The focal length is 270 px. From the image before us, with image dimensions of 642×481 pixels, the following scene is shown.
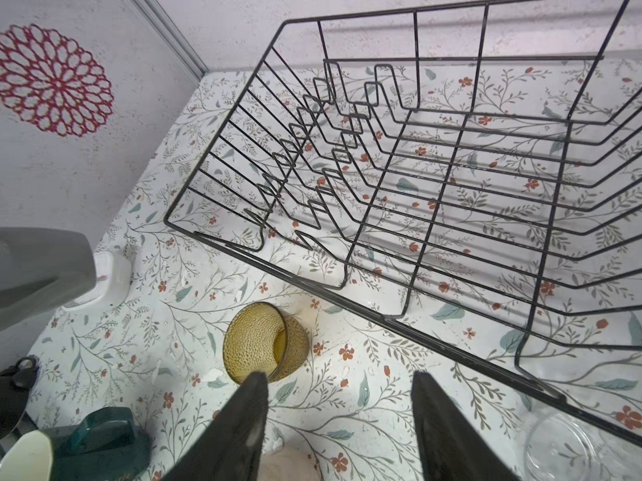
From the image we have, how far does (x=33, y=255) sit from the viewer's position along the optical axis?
0.740 ft

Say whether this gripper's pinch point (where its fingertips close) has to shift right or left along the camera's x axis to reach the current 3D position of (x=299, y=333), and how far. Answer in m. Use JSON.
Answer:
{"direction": "left", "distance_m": 0.029}

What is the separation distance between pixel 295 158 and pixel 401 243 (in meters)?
0.221

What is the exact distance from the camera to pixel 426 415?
8.0 centimetres

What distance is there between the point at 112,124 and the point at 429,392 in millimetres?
758

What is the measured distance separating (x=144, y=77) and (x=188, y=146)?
0.189 m

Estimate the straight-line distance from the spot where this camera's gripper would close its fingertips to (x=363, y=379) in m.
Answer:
0.223

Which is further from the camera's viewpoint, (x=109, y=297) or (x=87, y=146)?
(x=87, y=146)

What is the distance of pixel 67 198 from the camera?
22.71 inches

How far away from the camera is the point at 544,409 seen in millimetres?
226

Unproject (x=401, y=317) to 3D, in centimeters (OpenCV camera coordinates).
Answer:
(9.2, 8.0, 29.9)

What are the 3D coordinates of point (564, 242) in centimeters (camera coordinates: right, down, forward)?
(25.6, 0.2, 26.5)

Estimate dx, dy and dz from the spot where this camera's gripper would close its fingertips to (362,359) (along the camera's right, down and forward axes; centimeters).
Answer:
(4.1, 7.5, 20.7)

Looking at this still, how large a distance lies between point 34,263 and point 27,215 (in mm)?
455

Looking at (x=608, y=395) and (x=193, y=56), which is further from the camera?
(x=193, y=56)

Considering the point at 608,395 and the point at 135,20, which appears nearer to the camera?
the point at 608,395

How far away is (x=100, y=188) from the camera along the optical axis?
0.617 m

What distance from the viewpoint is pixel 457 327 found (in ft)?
0.908

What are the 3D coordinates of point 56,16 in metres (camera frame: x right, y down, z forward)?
(-0.461, -0.367, 0.499)

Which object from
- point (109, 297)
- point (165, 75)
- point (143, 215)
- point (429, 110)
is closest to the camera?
point (429, 110)

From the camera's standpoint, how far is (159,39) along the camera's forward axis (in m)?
0.627

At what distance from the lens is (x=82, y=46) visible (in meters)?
0.534

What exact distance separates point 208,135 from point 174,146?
0.308 feet

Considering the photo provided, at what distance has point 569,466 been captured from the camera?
20.8cm

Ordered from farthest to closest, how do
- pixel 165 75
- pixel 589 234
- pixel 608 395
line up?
pixel 165 75, pixel 589 234, pixel 608 395

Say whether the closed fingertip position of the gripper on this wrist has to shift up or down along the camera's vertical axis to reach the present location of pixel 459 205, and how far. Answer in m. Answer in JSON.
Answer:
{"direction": "up", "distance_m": 0.090}

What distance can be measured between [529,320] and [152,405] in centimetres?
47.2
